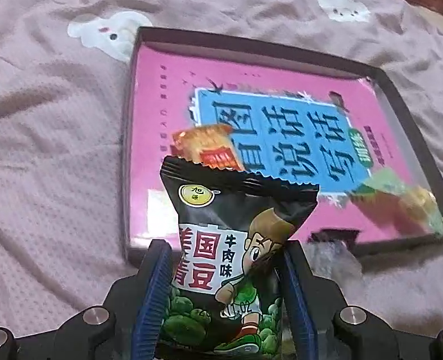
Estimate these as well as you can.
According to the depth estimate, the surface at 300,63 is 37 centimetres from the camera.
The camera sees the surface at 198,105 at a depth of 31 centimetres.
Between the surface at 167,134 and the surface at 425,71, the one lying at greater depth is the surface at 425,71.
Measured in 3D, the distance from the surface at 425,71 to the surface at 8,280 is 59 centimetres.
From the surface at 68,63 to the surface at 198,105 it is 12 centimetres.
